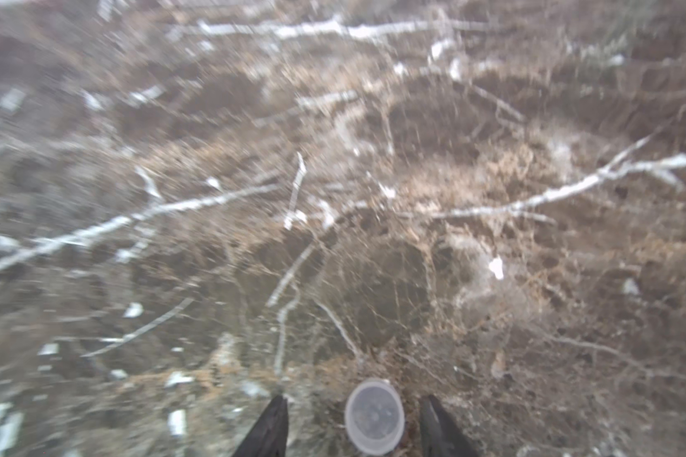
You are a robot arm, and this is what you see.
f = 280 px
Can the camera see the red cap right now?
No
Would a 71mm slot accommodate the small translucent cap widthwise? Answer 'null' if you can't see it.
Yes
